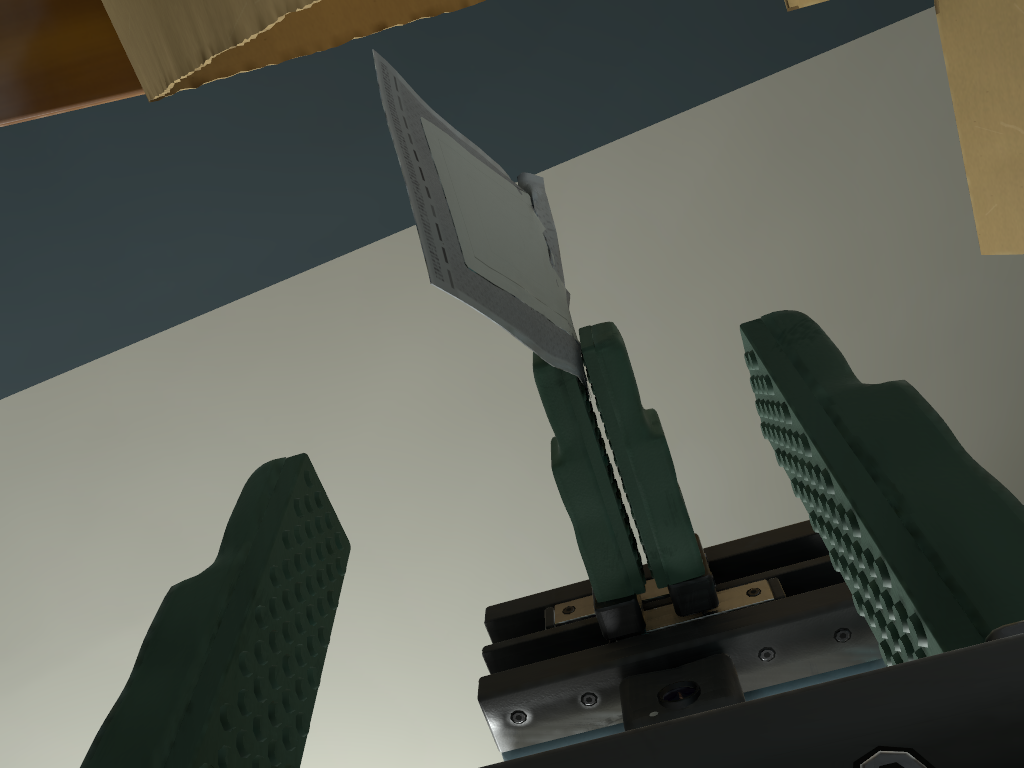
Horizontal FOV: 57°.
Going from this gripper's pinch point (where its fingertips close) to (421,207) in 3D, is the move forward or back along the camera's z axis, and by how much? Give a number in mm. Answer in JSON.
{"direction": "forward", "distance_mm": 54}

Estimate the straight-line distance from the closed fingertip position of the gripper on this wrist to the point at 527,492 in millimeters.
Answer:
1069

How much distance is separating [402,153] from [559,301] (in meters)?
0.059

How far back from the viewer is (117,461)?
0.942m

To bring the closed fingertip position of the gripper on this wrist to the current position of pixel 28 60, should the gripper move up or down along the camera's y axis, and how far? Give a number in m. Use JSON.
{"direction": "up", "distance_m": 0.198}

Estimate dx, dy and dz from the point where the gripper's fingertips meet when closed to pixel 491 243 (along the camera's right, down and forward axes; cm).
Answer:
(-0.9, -4.3, 7.6)

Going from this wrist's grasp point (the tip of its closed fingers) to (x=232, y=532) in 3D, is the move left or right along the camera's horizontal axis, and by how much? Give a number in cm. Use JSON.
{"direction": "left", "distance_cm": 4.4}

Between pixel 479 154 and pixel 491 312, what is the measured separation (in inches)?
2.64

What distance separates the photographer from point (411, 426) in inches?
43.81

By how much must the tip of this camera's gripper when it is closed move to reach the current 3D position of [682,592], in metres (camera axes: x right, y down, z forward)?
(0.044, 0.049, 0.110)

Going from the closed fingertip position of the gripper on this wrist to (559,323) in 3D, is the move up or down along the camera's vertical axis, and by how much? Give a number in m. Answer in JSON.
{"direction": "up", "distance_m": 0.025}

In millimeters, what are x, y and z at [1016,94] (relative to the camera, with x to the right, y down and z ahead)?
(412, -236, 766)

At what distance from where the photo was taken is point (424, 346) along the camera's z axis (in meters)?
1.109

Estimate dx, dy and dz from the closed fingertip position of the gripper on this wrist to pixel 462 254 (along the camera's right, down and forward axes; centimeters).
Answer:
(-1.5, -3.8, 5.8)

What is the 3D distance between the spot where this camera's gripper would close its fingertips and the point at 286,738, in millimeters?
60

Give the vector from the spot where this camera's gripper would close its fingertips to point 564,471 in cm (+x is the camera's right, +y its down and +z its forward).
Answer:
(1.0, 1.4, 10.0)

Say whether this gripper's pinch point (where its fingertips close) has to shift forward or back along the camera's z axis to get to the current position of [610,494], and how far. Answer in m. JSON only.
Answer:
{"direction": "forward", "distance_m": 0.103}

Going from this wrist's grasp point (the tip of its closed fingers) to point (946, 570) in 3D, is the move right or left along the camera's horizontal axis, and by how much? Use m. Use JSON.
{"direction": "right", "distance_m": 0.035}

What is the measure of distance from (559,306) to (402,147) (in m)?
0.059

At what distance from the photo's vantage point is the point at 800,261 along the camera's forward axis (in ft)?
4.693
